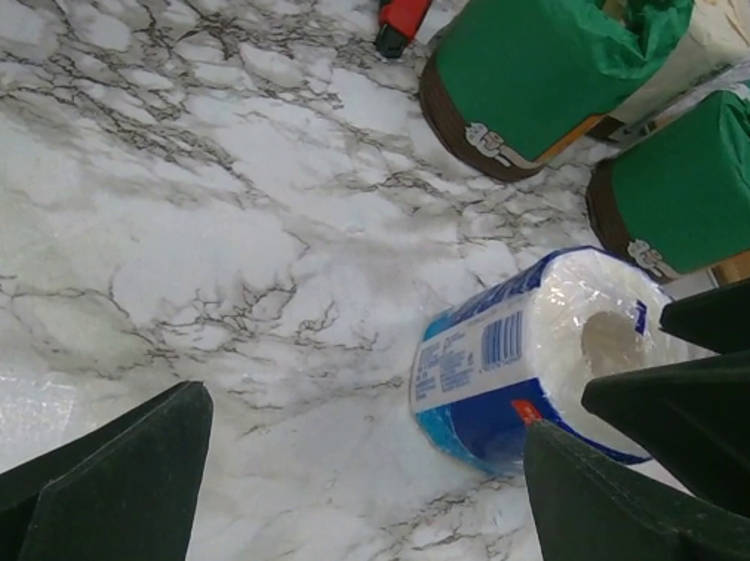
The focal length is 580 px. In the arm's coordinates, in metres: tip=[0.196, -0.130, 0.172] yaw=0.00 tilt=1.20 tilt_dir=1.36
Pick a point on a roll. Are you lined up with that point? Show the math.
Roll: pixel (507, 361)
Going straight down, the gripper lands at: (221, 479)
Offset right in the picture: about 0.102 m
Offset up in the picture: about 0.049 m
Picture right, in the arm's axes = (cos(yaw), sin(yaw)) = (cos(0.00), sin(0.00)) = (1.000, 0.000)
Picture up, in the arm's axes = (-sin(yaw), cos(yaw)) = (0.000, 1.000)
Move = offset right * picture right + offset up * picture up = 0.102 * (1.000, 0.000) + 0.049 * (0.000, 1.000) = (0.102, 0.049) m
Goal = tip + move = (0.196, -0.130) + (0.102, 0.049) = (0.298, -0.081) m
Distance to move = sqrt(0.102^2 + 0.049^2) = 0.113 m
Lined up (within 0.02 m)? 0.113 >= 0.02, so no
